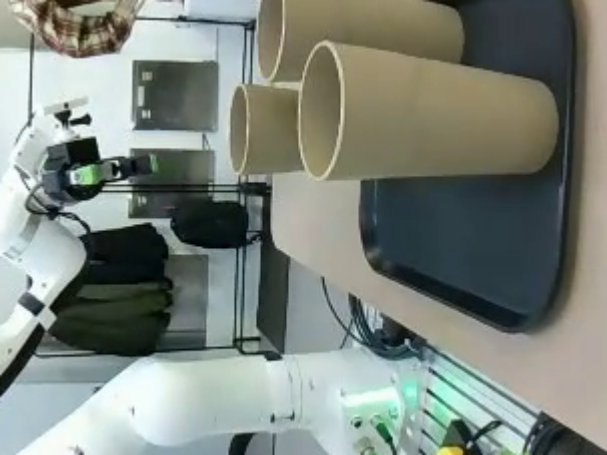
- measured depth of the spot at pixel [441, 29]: 22.6 inches
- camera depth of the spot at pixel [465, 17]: 22.6 inches
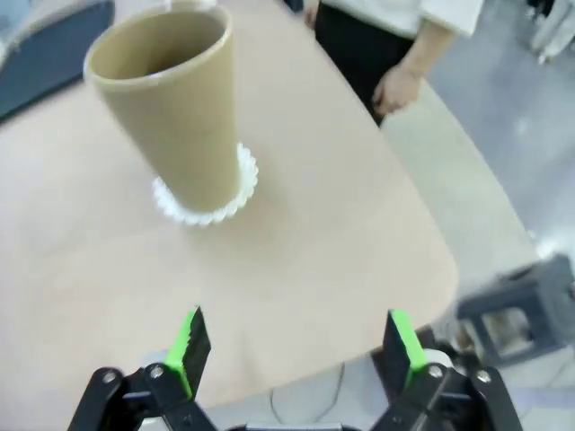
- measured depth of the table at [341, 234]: 10.7 inches
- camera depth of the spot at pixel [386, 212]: 11.1 inches
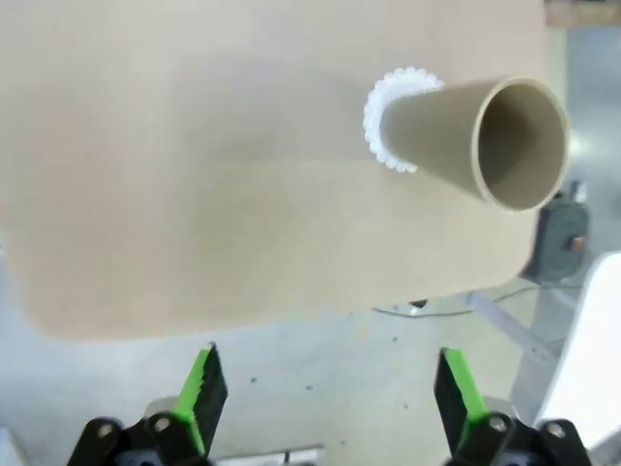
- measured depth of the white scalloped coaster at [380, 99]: 13.5 inches
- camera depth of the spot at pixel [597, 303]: 21.8 inches
